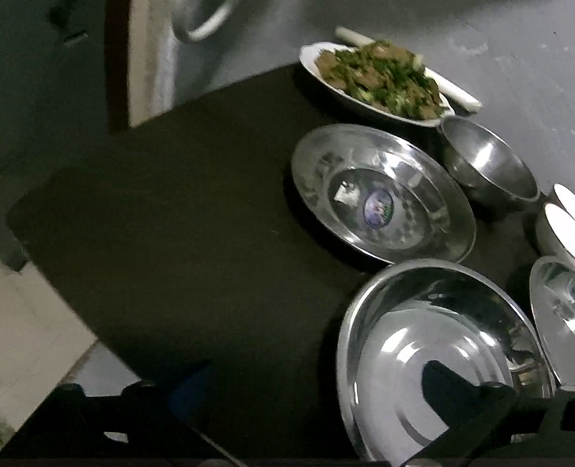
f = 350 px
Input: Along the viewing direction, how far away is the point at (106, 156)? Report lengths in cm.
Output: 25.9
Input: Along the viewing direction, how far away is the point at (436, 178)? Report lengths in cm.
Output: 30.2
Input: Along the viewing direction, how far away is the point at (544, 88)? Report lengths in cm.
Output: 34.8
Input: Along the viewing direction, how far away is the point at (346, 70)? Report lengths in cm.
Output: 36.8
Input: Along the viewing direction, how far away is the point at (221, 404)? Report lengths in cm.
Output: 16.3
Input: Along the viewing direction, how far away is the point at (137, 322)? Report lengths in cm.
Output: 18.1
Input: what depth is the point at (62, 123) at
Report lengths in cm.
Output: 80.1
